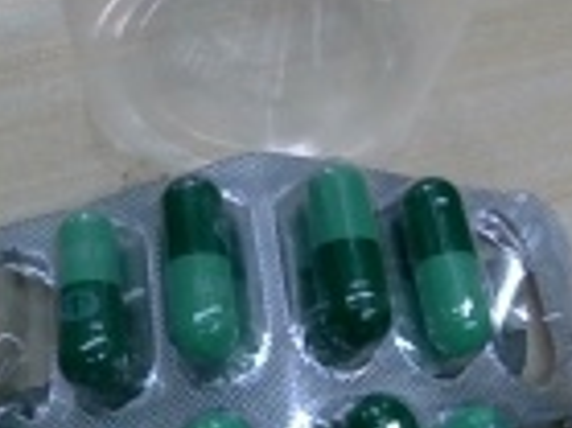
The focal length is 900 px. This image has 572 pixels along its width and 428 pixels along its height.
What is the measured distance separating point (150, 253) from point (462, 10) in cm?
6.7

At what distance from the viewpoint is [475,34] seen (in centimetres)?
13.8

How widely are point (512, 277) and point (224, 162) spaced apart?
0.125 feet

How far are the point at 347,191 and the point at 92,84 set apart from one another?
0.045m

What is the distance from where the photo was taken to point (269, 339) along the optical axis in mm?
96

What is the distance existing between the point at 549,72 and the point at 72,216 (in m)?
0.075

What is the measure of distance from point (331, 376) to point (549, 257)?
0.121 feet

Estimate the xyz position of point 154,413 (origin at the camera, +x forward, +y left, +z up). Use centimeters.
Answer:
(9.3, 1.4, -2.1)

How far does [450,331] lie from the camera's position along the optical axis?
0.097m

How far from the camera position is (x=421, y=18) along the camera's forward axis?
0.455ft

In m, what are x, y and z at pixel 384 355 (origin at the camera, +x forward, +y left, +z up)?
(0.098, -0.011, -0.016)

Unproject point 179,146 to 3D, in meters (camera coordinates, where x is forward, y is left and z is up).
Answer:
(0.123, 0.015, 0.009)

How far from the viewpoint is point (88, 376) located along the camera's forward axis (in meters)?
0.093

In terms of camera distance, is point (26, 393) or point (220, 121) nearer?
point (26, 393)

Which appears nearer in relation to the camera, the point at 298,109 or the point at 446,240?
the point at 446,240

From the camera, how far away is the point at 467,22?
0.139 m

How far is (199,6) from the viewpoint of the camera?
5.32 inches

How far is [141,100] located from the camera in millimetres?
125

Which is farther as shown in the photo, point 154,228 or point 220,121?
point 220,121

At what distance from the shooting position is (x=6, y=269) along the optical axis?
10.3 centimetres

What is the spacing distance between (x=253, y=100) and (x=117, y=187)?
2.4cm
